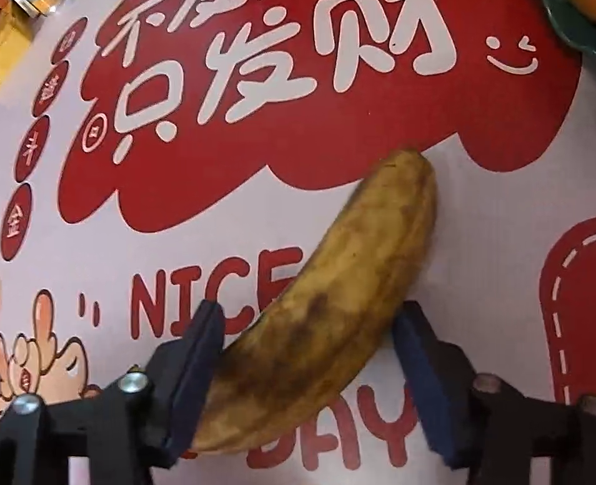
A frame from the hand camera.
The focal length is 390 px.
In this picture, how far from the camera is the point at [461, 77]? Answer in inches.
5.6 in.
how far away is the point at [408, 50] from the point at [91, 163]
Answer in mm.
199 mm.
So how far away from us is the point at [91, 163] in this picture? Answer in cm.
21.8 cm.
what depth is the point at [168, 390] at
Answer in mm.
77 mm.
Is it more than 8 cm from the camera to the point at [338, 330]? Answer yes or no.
Yes.
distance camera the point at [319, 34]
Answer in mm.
177 mm.
